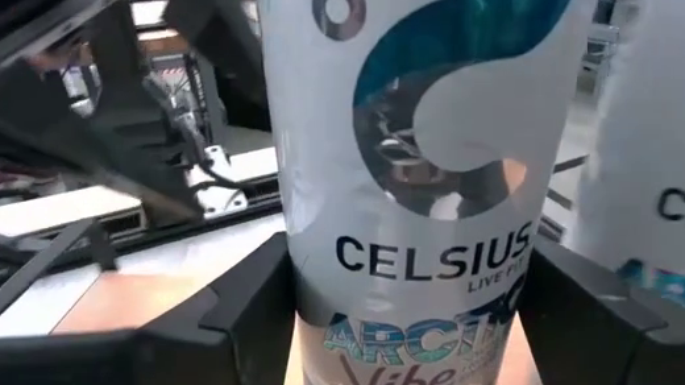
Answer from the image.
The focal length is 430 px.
- depth of the spot at pixel (x=59, y=145) relative to the spot at pixel (x=220, y=365), how much more
- approximately 0.072 m
- What's the distance to the spot at pixel (x=660, y=48) from the camera position?
- approximately 0.079 m
- Compute the norm of the vector from the spot at pixel (x=185, y=203) to the spot at pixel (x=660, y=48).
- approximately 0.155 m
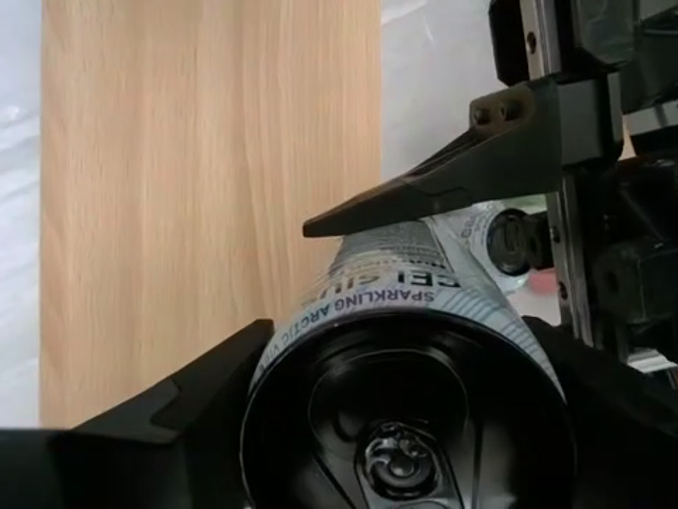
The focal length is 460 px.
- depth of the spot at pixel (x=328, y=69) relative to the spot at pixel (x=536, y=185), how much more
- approximately 0.166 m
- What's the distance to the spot at pixel (x=543, y=157) from the camera position?
- approximately 0.127 m
- Compute the norm of the vector from the spot at pixel (x=610, y=48) to the spot at pixel (x=177, y=215).
- approximately 0.211 m
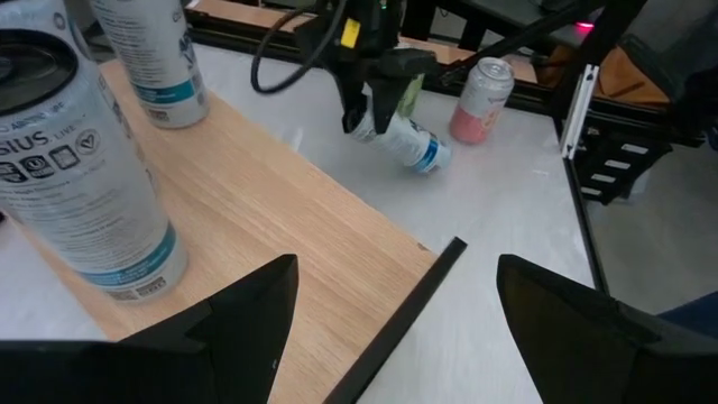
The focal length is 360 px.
- depth of the spot at pixel (x=594, y=128) relative to the spot at pixel (x=515, y=251), how much more
- approximately 0.203 m
- What's the distance to the spot at pixel (x=390, y=313) from the camera position?
- approximately 0.261 m
- Compute the norm of the vector from the spot at pixel (x=377, y=294) to the spot at pixel (x=390, y=313).
- approximately 0.017 m
